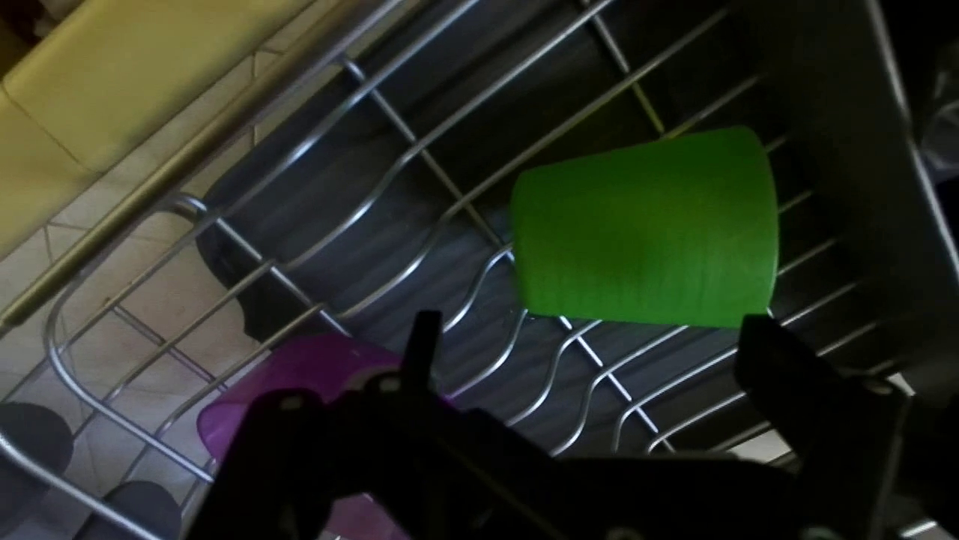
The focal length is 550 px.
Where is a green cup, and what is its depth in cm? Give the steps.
Pixel: (647, 223)
Edge pixels: (515, 253), (777, 222)
Apparent span = √((777 - 515)² + (253 - 222)²) = 264 px
True span ≈ 8.5 cm
Depth = focal length × true span / apparent span = 550 × 8.5 / 264 = 17.7 cm
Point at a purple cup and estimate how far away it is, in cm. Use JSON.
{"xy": [327, 362], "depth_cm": 22.8}
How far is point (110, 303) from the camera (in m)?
0.26
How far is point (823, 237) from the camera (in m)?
0.27
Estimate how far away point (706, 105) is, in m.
0.23
